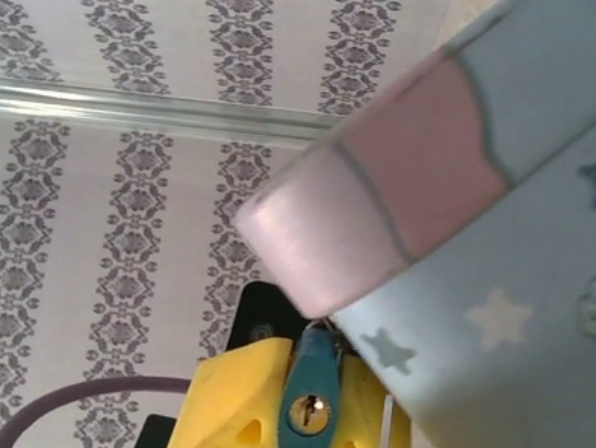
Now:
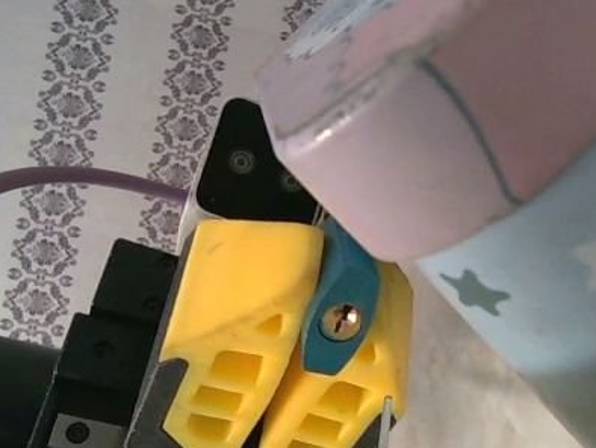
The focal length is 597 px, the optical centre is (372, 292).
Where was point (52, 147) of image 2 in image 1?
[110, 328]
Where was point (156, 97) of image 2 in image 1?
[204, 269]
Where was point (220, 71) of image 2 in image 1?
hidden
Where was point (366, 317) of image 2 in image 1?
moved
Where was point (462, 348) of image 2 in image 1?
out of view
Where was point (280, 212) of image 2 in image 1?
hidden
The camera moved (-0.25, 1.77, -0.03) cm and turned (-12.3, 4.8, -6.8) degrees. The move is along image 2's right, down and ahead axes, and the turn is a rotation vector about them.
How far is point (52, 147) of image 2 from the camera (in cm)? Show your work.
Same point in image 1: (110, 328)
Lens distortion: small
Without the rotation = (110, 328) rotated by (12.3, -4.8, 6.8) degrees = (48, 162)
Shift in y = 162 - 147 = 15 px
Pixels from centre = 162 - 292 = -130 px
Depth = (focal length * move down - pixels from centre * move ahead) / shift = (597 * 1.77 - (-130) * (-0.03)) / 15 = (1056.69 - 3.9) / 15 = 1052.79 / 15 = 70.2 cm
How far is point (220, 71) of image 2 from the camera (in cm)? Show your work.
Same point in image 1: hidden, so can't triangulate
Depth by eye ~ 75.6 cm
